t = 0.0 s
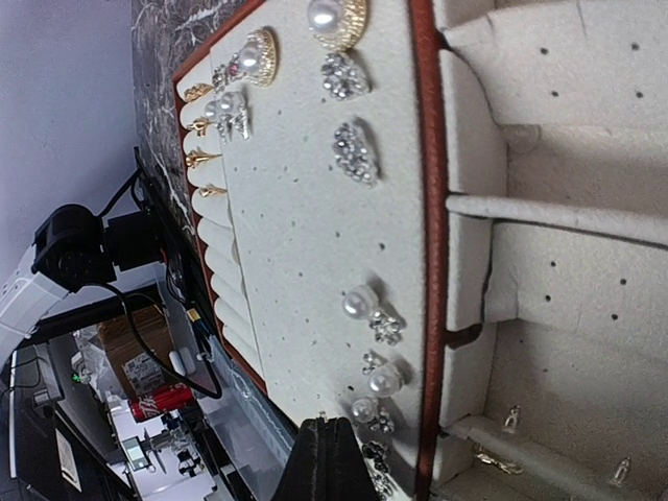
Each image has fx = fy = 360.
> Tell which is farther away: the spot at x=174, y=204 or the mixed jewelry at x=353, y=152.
The spot at x=174, y=204, I'd say.
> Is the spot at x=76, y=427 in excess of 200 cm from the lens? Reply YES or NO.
YES
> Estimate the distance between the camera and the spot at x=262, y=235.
Roughly 11.0 cm from the viewpoint.
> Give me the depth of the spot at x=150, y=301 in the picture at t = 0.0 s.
About 65.1 cm.
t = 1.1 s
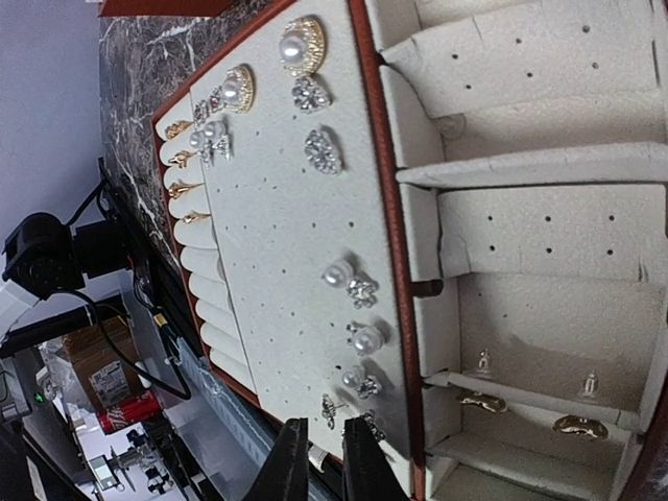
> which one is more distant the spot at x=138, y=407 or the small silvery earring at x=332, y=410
The spot at x=138, y=407 is deeper.
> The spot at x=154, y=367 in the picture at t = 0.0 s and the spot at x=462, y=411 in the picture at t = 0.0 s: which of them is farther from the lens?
It would be the spot at x=154, y=367 in the picture at t = 0.0 s.
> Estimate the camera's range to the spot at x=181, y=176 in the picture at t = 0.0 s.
The spot at x=181, y=176 in the picture at t = 0.0 s sits about 27.3 cm away.
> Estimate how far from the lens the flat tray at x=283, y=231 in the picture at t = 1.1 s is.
Estimated at 10.4 cm.
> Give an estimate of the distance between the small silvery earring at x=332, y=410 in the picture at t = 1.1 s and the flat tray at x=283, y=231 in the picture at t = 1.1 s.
The distance is about 5.7 cm.
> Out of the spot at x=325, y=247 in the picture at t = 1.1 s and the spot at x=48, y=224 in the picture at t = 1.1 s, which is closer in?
That's the spot at x=325, y=247 in the picture at t = 1.1 s.
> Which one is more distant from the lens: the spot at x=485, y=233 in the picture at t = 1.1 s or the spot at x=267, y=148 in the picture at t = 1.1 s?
the spot at x=267, y=148 in the picture at t = 1.1 s
